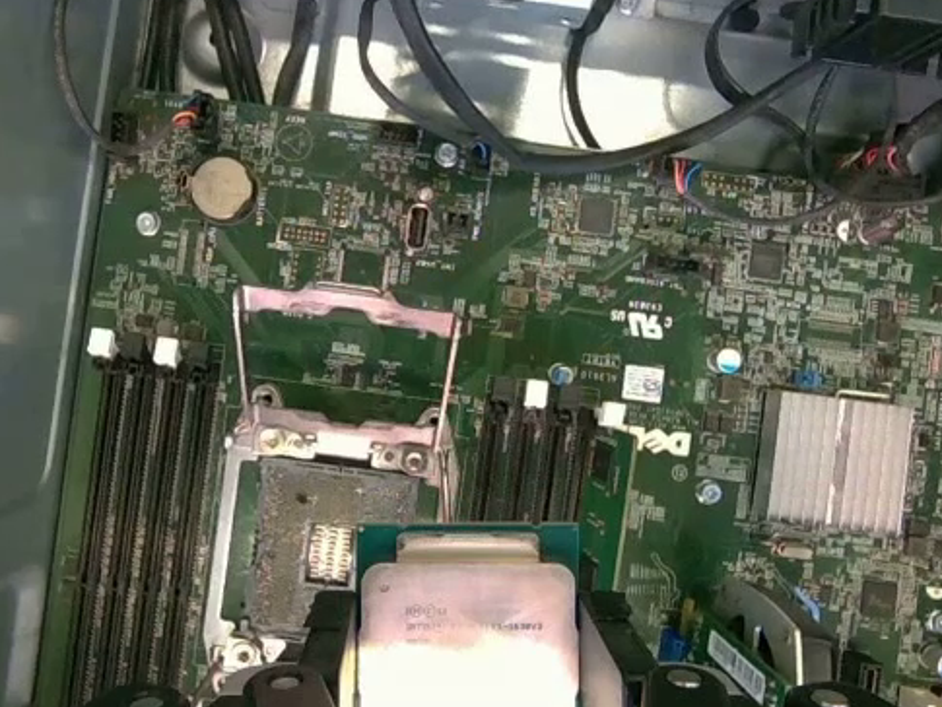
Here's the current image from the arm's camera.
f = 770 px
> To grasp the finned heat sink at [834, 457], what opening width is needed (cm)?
4.8 centimetres
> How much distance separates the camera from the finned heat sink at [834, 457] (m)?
0.244 metres
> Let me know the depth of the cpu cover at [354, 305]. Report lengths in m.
0.251 metres
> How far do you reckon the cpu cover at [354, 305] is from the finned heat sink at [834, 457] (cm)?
16.1 centimetres
